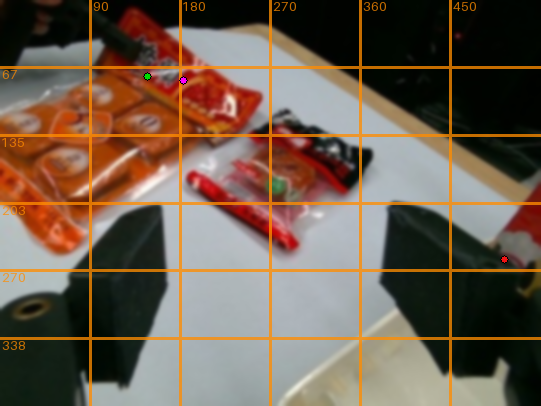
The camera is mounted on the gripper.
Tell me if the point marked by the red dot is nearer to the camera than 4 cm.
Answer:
no
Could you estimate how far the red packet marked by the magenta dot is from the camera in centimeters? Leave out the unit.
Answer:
41.1
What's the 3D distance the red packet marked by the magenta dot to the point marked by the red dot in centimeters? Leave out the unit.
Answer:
39.7
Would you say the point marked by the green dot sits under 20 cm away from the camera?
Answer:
no
